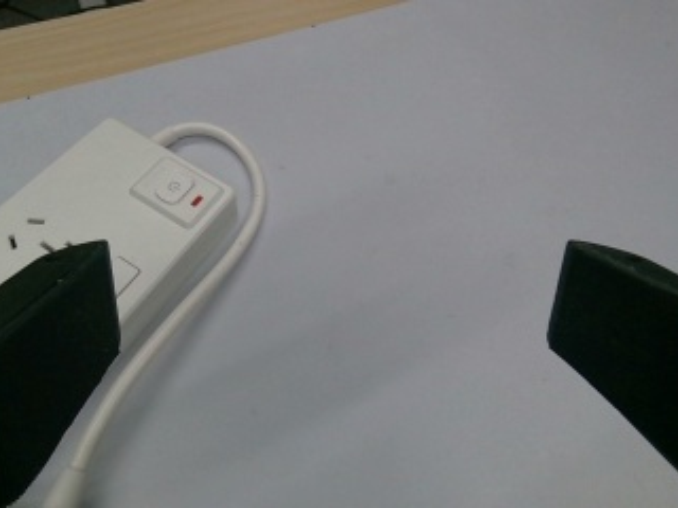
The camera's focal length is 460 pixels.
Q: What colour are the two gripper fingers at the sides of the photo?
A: The gripper fingers are black.
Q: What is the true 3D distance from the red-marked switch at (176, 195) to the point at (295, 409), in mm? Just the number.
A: 114
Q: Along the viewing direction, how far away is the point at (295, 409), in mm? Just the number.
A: 204
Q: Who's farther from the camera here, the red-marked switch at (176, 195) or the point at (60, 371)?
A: red-marked switch at (176, 195)
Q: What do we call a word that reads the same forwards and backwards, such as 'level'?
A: A palindrome
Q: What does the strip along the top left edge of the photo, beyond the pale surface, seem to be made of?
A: It seems to be made of light wood or a wood-look material.
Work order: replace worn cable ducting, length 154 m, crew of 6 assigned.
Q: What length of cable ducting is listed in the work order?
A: 154 m
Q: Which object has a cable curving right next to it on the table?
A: The cable curves next to the power strip.
